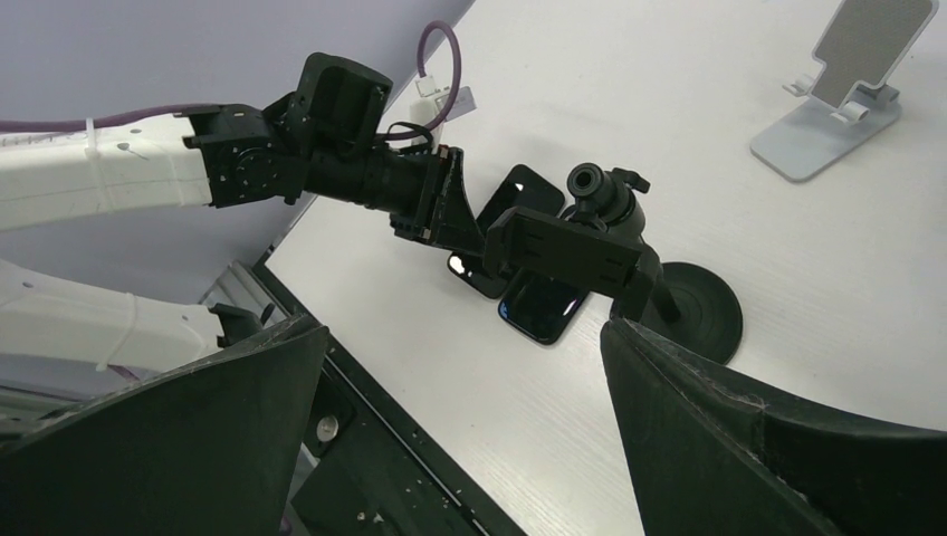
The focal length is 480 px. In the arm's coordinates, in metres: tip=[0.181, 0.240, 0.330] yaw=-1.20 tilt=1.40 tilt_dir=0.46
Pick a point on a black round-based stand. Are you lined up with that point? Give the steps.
Black round-based stand: pixel (705, 329)
Spot straight below the gripper: (641, 456)
Gap right in the picture ≈ 0.071 m
Gap up in the picture ≈ 0.096 m
Picture right, in the arm's axes = (cos(yaw), sin(yaw)) = (cos(-1.20), sin(-1.20)) = (0.362, -0.932)
Picture up, in the arm's axes = (-sin(yaw), cos(yaw)) = (0.932, 0.362)
Move = gap right · picture right + gap up · picture up = 0.071 · (0.362, -0.932) + 0.096 · (0.932, 0.362) = (0.115, -0.031) m
Goal = tip + move = (0.181, 0.240) + (0.115, -0.031) = (0.296, 0.209) m
Length of the move = √(0.115² + (-0.031)²) = 0.119 m
Lined up (within 0.02 m)? 0.119 ≥ 0.02, so no
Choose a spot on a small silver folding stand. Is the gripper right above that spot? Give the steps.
Small silver folding stand: pixel (850, 108)
Spot straight below the gripper: (641, 456)
Gap right in the picture ≈ 0.221 m
Gap up in the picture ≈ 0.256 m
Picture right, in the arm's axes = (cos(yaw), sin(yaw)) = (cos(-1.20), sin(-1.20)) = (0.362, -0.932)
Picture up, in the arm's axes = (-sin(yaw), cos(yaw)) = (0.932, 0.362)
Move = gap right · picture right + gap up · picture up = 0.221 · (0.362, -0.932) + 0.256 · (0.932, 0.362) = (0.319, -0.113) m
Goal = tip + move = (0.181, 0.240) + (0.319, -0.113) = (0.500, 0.127) m
Length of the move = √(0.319² + (-0.113)²) = 0.338 m
Lined up (within 0.02 m)? 0.338 ≥ 0.02, so no
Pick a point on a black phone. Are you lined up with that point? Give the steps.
Black phone: pixel (524, 190)
Spot straight below the gripper: (641, 456)
Gap right in the picture ≈ -0.086 m
Gap up in the picture ≈ 0.303 m
Picture right, in the arm's axes = (cos(yaw), sin(yaw)) = (cos(-1.20), sin(-1.20)) = (0.362, -0.932)
Picture up, in the arm's axes = (-sin(yaw), cos(yaw)) = (0.932, 0.362)
Move = gap right · picture right + gap up · picture up = -0.086 · (0.362, -0.932) + 0.303 · (0.932, 0.362) = (0.251, 0.190) m
Goal = tip + move = (0.181, 0.240) + (0.251, 0.190) = (0.432, 0.430) m
Length of the move = √(0.251² + 0.190²) = 0.315 m
Lined up (within 0.02 m)? 0.315 ≥ 0.02, so no
